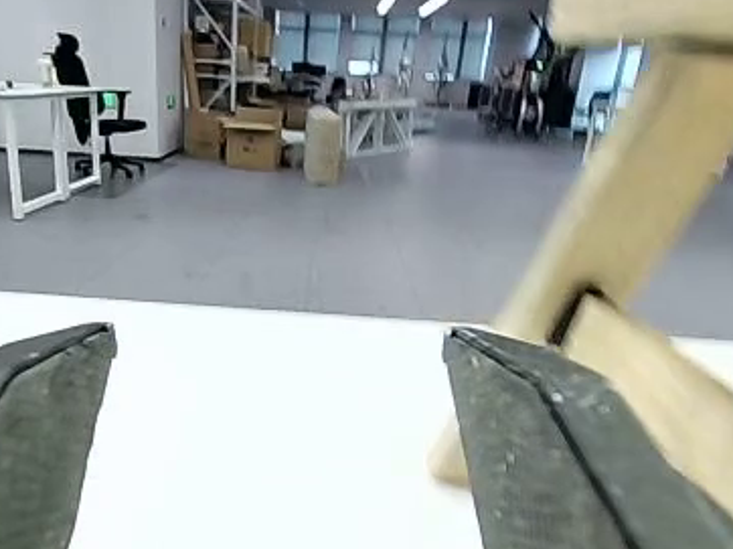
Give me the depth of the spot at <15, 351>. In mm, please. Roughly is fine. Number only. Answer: 74
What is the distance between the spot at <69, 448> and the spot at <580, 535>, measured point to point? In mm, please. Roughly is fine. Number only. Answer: 65
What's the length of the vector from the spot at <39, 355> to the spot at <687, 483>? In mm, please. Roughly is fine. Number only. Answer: 74
